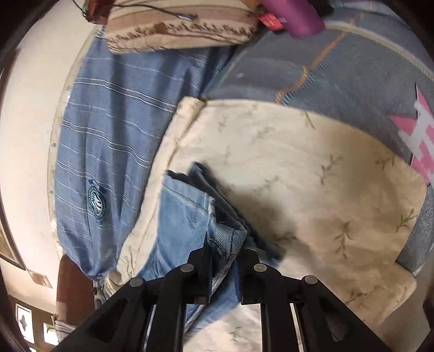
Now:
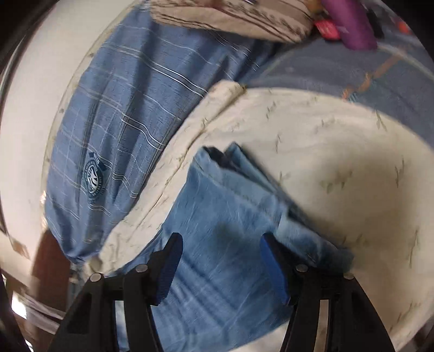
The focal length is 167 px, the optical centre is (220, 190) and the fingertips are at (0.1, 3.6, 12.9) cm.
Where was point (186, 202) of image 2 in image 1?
[163, 217]
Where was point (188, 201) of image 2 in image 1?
[164, 216]
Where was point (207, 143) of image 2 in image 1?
[179, 160]
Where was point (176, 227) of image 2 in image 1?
[162, 237]
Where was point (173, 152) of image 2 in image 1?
[158, 169]
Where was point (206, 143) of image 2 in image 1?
[179, 160]
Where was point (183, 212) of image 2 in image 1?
[163, 224]
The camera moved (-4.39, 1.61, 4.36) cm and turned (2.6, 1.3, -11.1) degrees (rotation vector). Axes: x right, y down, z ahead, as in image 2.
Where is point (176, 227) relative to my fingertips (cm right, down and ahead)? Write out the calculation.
Match in image 1: (162, 237)
Lens distortion: too large to triangulate
Depth ~ 17.3 cm
Right of the camera ~ -4.7 cm
Down from the camera ~ 4.0 cm
From the fingertips = (right, down, depth) - fingertips = (-4.7, 4.0, 17.3) - (0.1, 3.6, 12.9) = (-4.8, 0.4, 4.4) cm
Between the fingers? no
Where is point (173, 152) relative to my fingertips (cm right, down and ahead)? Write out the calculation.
Match in image 1: (158, 169)
Lens distortion: too large to triangulate
Depth ~ 31.7 cm
Right of the camera ~ -9.2 cm
Down from the camera ~ -7.6 cm
From the fingertips = (right, down, depth) - fingertips = (-9.2, -7.6, 31.7) - (0.1, 3.6, 12.9) = (-9.3, -11.2, 18.8) cm
Between the fingers? no
